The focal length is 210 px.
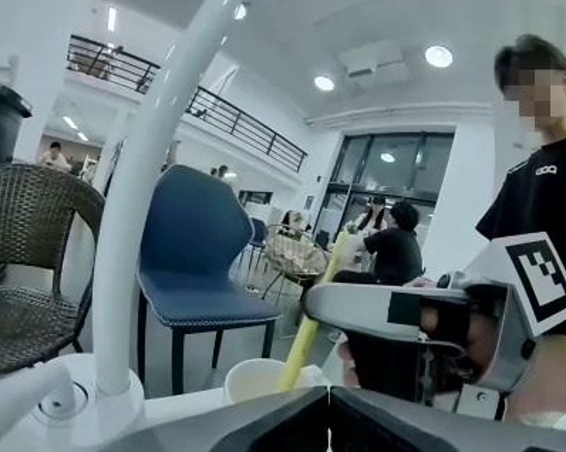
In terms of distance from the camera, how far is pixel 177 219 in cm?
76.6

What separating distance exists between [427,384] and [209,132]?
5984mm

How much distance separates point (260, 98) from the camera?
5901mm

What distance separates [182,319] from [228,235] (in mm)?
480

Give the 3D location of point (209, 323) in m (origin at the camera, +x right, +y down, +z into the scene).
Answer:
(-0.188, 0.230, 0.490)

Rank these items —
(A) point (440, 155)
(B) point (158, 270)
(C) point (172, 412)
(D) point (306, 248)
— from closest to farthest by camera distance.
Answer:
(C) point (172, 412) < (B) point (158, 270) < (D) point (306, 248) < (A) point (440, 155)

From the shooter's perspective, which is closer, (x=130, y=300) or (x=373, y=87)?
(x=130, y=300)

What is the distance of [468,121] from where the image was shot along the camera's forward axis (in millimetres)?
3416

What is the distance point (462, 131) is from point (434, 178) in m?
1.170

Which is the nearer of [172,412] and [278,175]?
[172,412]

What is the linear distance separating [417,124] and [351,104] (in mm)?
1908

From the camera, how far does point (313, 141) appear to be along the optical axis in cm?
676.3

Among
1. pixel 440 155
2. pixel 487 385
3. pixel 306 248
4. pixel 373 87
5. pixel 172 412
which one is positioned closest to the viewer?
pixel 487 385

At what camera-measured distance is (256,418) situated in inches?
2.35

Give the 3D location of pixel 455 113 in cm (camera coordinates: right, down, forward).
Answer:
(350.0, -268.9, 365.7)

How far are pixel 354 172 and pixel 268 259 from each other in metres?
4.859

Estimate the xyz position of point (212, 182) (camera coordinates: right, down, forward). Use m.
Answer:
(-0.288, -0.182, 0.906)

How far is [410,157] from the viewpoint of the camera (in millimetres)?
4569

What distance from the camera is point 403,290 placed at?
10.9 centimetres

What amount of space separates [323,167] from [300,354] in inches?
253.04

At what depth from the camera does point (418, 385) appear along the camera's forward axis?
0.368 ft

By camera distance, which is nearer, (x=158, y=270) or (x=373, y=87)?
(x=158, y=270)

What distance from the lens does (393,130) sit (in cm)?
493.1
